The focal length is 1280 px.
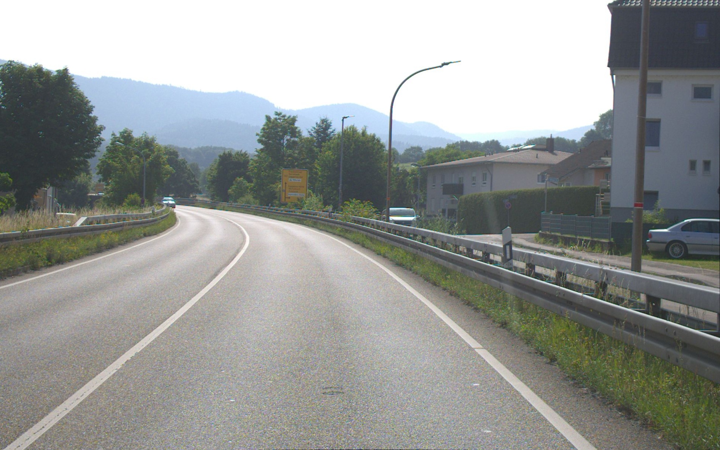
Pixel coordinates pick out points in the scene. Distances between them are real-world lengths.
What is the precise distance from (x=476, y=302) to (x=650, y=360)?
30.1 ft

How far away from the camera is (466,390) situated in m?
10.6

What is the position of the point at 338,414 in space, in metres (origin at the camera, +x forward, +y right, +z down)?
(9.50, -0.14, 1.42)

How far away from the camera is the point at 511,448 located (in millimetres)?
8163

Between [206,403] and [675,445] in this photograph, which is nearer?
[675,445]

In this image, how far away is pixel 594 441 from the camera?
27.3ft

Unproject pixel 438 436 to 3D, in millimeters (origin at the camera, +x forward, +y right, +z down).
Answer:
(8674, 546, 1450)

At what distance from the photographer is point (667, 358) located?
9.78m

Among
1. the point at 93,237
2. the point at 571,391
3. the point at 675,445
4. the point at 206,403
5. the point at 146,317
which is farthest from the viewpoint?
the point at 93,237

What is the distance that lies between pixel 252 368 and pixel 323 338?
8.74 ft

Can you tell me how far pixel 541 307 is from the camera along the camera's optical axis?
16134 millimetres

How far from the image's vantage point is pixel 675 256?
46.3 m

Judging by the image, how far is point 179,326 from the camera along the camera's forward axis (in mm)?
15827

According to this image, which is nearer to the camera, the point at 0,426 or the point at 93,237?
the point at 0,426

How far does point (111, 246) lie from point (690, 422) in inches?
1271

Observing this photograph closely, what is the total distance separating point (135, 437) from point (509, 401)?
10.00 ft

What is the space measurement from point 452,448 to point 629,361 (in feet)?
8.91

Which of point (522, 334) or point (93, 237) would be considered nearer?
point (522, 334)

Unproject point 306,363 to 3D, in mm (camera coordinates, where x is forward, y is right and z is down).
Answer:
(12308, -494, 1366)

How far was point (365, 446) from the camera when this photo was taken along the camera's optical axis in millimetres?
8256

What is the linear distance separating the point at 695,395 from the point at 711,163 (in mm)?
49002

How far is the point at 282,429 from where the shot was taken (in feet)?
28.6

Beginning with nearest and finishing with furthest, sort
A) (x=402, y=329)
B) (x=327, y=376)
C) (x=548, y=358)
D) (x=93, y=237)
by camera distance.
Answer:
(x=327, y=376), (x=548, y=358), (x=402, y=329), (x=93, y=237)
